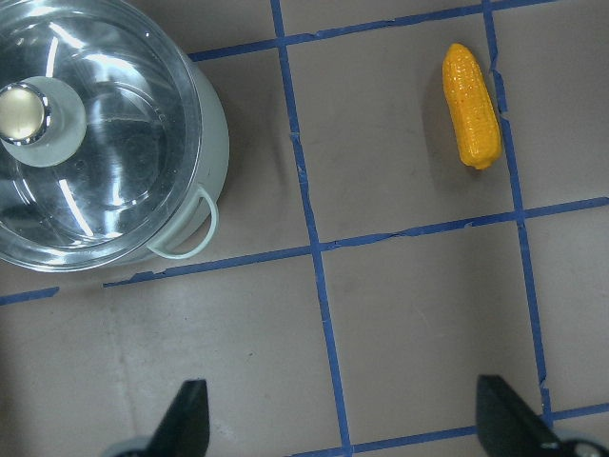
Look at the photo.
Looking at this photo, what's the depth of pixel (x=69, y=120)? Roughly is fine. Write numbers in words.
thirty-three centimetres
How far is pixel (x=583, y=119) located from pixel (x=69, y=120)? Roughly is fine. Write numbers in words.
fifty-one centimetres
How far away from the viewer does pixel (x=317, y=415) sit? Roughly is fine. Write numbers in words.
fifty centimetres
